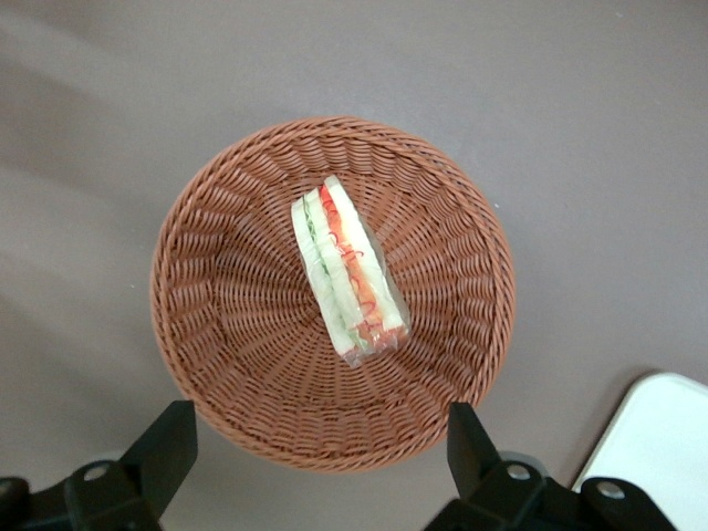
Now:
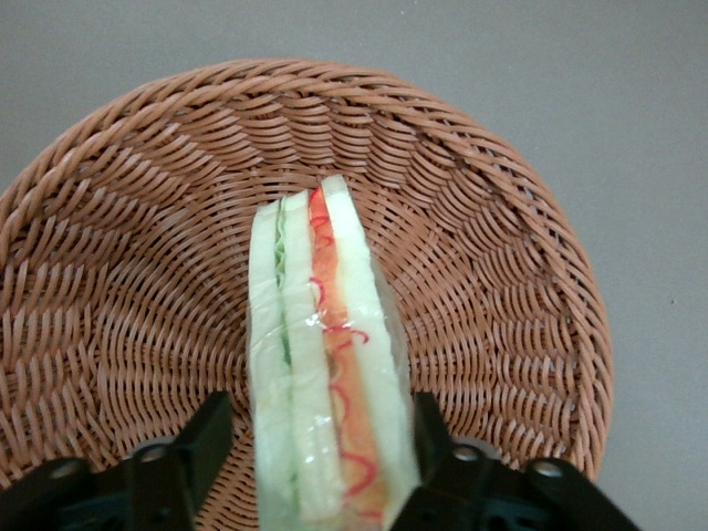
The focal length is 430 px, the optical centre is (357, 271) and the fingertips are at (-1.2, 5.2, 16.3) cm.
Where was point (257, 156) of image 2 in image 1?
[284, 174]
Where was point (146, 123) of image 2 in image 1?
[225, 172]
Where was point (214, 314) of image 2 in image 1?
[279, 270]
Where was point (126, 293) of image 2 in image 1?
[227, 269]
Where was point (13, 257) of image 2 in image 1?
[172, 258]
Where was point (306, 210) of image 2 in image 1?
[319, 199]
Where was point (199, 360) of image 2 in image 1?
[277, 299]
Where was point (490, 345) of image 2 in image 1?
[448, 256]
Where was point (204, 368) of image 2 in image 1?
[280, 303]
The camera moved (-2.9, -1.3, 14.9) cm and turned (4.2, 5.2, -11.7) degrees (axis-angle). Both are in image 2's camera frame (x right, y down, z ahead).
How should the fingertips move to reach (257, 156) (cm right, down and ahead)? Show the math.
In image 1: (284, 174)
Lens distortion: small
Corrected for the turn = (284, 174) rotated by (-4.2, -5.2, 11.7) degrees = (263, 188)
Disparity in y = 188 - 156 = 32 px
Pixels from centre = 188 - 271 = -83 px
Depth = (focal length * move down - pixels from centre * move ahead) / disparity = (430 * (-1.3) - (-83) * 14.9) / 32 = (-559 - (-1236.7)) / 32 = 677.7 / 32 = 21.2 cm
Right of the camera = (x - centre x) * depth / focal length = (257 - 357) * 21.2 / 430 = -4.9 cm
Down from the camera = (y - centre y) * depth / focal length = (156 - 271) * 21.2 / 430 = -5.7 cm
From the fingertips = (right, down, depth) - fingertips = (-4.9, -5.7, 21.2) - (-1.2, 5.2, 16.3) = (-3.7, -10.9, 4.9) cm
Between the fingers? no
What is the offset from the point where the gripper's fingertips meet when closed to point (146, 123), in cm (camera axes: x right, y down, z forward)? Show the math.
In image 1: (225, 172)
Lens distortion: small
Corrected for the turn = (225, 172) rotated by (-4.2, -5.2, 11.7) degrees = (204, 173)
Disparity in x = 204 - 146 = 58 px
Pixels from centre = 204 - 357 = -153 px
Depth = (focal length * move right - pixels from centre * move ahead) / disparity = (430 * (-2.9) - (-153) * 14.9) / 58 = (-1247 - (-2279.7)) / 58 = 1032.7 / 58 = 17.8 cm
Right of the camera = (x - centre x) * depth / focal length = (146 - 357) * 17.8 / 430 = -8.7 cm
Down from the camera = (y - centre y) * depth / focal length = (123 - 271) * 17.8 / 430 = -6.1 cm
From the fingertips = (right, down, depth) - fingertips = (-8.7, -6.1, 17.8) - (-1.2, 5.2, 16.3) = (-7.5, -11.3, 1.5) cm
Between the fingers? no
